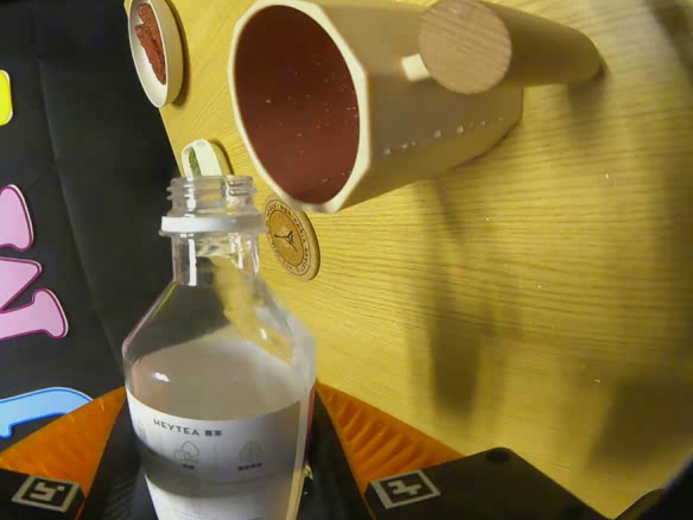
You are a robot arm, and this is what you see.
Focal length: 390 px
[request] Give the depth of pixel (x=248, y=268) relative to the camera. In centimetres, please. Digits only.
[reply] 11.6
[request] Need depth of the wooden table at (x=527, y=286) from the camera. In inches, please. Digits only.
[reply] 8.6
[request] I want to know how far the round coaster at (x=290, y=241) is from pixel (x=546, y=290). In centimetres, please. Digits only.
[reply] 27.2
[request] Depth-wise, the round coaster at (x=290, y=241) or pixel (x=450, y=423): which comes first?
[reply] pixel (x=450, y=423)
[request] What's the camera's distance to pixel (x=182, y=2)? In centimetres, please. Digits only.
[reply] 36.5
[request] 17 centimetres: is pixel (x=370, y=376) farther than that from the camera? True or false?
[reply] true
